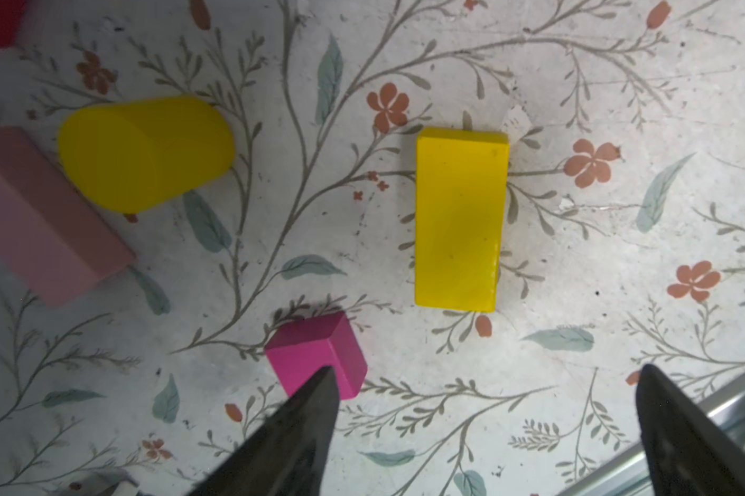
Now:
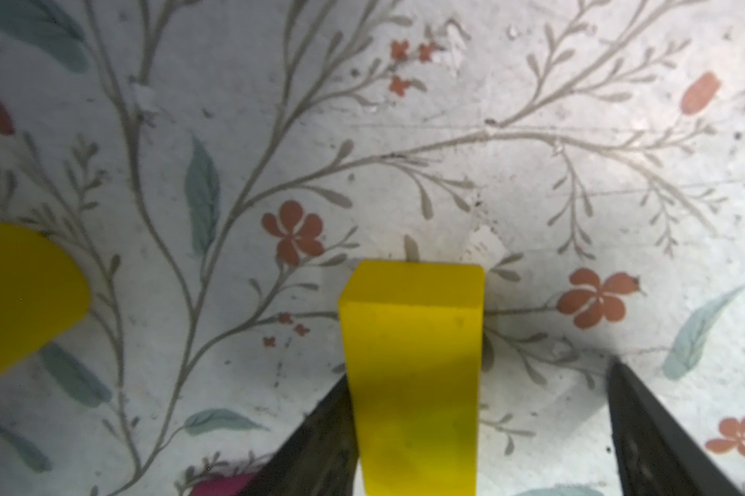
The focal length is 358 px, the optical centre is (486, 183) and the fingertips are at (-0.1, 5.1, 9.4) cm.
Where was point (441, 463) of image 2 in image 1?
[473, 271]
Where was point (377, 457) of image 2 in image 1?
[427, 268]
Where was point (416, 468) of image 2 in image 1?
[454, 276]
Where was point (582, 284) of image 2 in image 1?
[582, 151]
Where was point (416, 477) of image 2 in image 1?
[454, 284]
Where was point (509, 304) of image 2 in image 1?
[531, 167]
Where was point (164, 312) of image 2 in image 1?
[284, 170]
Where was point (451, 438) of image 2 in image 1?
[481, 249]
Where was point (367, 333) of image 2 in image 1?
[433, 160]
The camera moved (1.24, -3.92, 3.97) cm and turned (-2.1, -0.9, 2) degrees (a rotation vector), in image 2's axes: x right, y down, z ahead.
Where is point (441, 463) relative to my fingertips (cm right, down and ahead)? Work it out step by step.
In image 1: (473, 271)
Lens distortion: small
With the camera's turn undone = (473, 271) rotated by (2.1, 0.9, -2) degrees = (482, 257)
Disparity in y = 257 - 463 = -206 px
Pixels from centre = 257 - 183 = 74 px
Depth = (focal length · move down - pixels from centre · move ahead) / disparity = (358 · (-3.92) - 74 · 3.97) / (-206) = (-1403.36 - 293.78) / (-206) = -1697.14 / (-206) = 8.2 cm
Right of the camera ≈ -1.0 cm
Down from the camera ≈ 6.0 cm
From the fingertips = (right, down, depth) - fingertips = (-1.0, 6.0, 8.2) - (-0.1, 5.1, 9.4) = (-0.9, 0.9, -1.2) cm
Between the fingers? yes
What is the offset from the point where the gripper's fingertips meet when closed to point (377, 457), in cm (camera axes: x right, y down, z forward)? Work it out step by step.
In image 1: (427, 268)
Lens distortion: small
With the camera's turn undone = (427, 268) rotated by (2.1, 0.9, -2) degrees = (436, 256)
Disparity in y = 256 - 457 = -201 px
Pixels from centre = 256 - 183 = 73 px
Depth = (focal length · move down - pixels from centre · move ahead) / disparity = (358 · (-3.92) - 73 · 3.97) / (-201) = (-1403.36 - 289.81) / (-201) = -1693.17 / (-201) = 8.4 cm
Right of the camera ≈ -2.6 cm
Down from the camera ≈ 6.0 cm
From the fingertips = (right, down, depth) - fingertips = (-2.6, 6.0, 8.4) - (-0.1, 5.1, 9.4) = (-2.5, 0.9, -1.0) cm
Between the fingers? maybe
